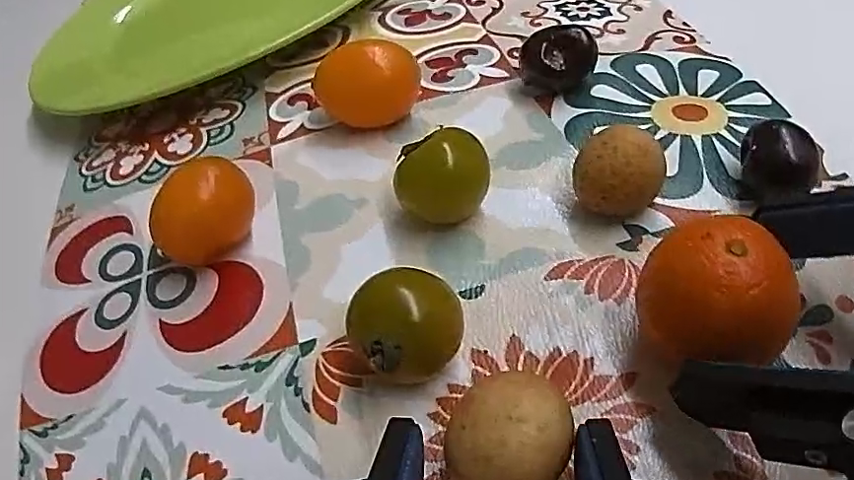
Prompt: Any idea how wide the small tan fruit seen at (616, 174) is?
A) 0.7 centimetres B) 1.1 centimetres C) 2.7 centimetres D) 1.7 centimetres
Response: C) 2.7 centimetres

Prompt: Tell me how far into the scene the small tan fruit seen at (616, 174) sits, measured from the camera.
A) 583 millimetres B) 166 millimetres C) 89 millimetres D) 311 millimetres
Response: B) 166 millimetres

